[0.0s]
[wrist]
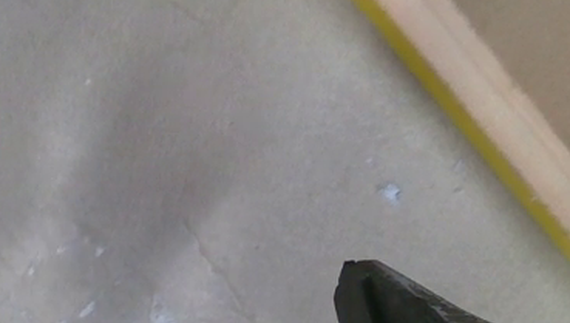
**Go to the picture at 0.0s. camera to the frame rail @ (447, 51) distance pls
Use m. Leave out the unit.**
0.199

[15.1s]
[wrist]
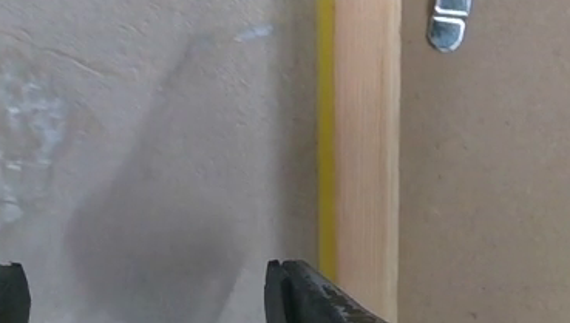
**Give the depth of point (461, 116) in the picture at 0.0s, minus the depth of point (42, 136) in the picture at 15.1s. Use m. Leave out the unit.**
0.045

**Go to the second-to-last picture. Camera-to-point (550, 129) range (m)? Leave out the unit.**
0.216

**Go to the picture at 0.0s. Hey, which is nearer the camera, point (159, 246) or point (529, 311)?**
point (159, 246)

